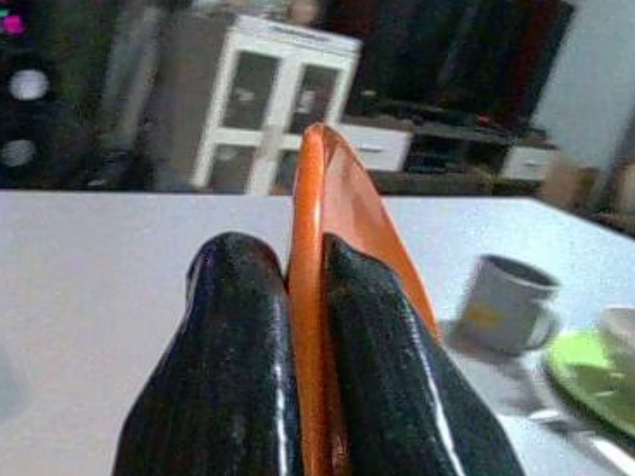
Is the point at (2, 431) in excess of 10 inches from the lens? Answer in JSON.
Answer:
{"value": true}
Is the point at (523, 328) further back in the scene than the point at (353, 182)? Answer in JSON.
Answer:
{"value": true}
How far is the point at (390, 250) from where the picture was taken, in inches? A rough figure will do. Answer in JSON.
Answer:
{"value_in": 7}
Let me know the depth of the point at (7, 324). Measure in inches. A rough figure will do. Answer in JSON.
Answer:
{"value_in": 19}
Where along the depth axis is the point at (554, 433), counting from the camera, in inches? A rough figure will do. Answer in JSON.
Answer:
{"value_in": 23}
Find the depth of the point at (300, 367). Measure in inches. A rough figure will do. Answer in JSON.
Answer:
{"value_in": 3}
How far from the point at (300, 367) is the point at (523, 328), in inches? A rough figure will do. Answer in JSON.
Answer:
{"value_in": 25}
